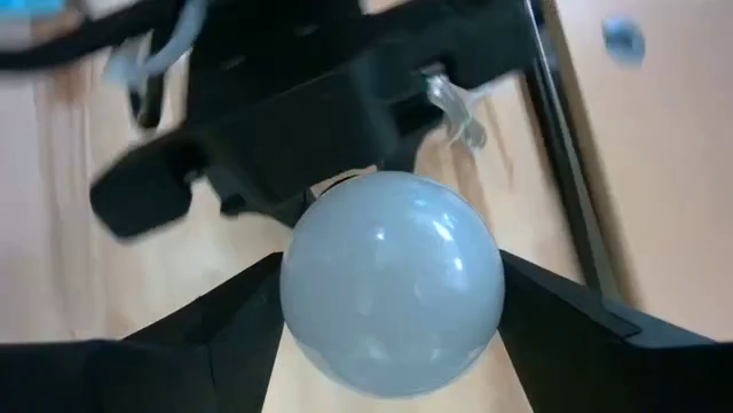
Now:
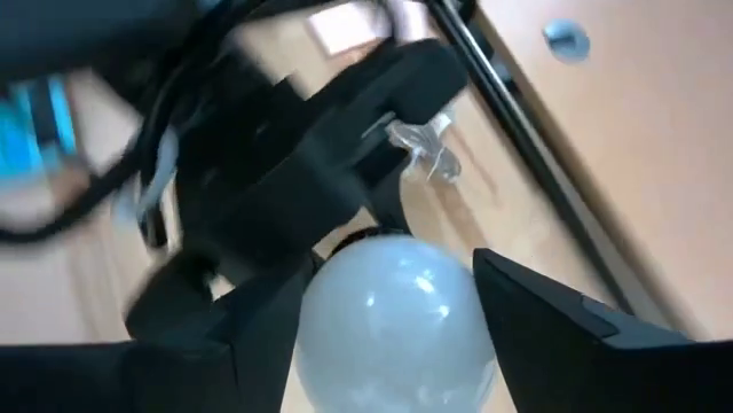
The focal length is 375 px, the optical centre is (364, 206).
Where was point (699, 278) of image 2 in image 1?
[679, 307]
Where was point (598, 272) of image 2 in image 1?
[589, 279]
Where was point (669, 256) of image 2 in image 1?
[659, 280]
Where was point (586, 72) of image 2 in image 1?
[633, 78]
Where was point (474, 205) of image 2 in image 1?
[488, 183]
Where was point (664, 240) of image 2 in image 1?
[659, 264]
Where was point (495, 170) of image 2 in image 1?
[517, 153]
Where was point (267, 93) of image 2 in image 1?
moved
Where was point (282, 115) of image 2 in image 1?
moved
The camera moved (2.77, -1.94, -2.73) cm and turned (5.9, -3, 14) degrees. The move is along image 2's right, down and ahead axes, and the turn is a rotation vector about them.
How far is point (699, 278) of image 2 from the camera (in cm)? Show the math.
Same point in image 1: (679, 307)
Lens distortion: small
Corrected for the turn = (679, 307) rotated by (-5.9, 3, -14) degrees = (743, 267)
Shift in x = 743 - 699 = 44 px
Pixels from centre = 743 - 364 = 379 px
Depth = (focal length · move right - pixels from centre · move ahead) / shift = (375 · 2.77 - 379 · (-2.73)) / 44 = (1038.75 - (-1034.67)) / 44 = 2073.42 / 44 = 47.1 cm
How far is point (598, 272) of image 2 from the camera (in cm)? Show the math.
Same point in image 1: (589, 279)
Lens distortion: small
Corrected for the turn = (589, 279) rotated by (-5.9, 3, -14) degrees = (638, 260)
Shift in x = 638 - 598 = 40 px
Pixels from centre = 638 - 364 = 274 px
Depth = (focal length · move right - pixels from centre · move ahead) / shift = (375 · 2.77 - 274 · (-2.73)) / 40 = (1038.75 - (-748.02)) / 40 = 1786.77 / 40 = 44.7 cm
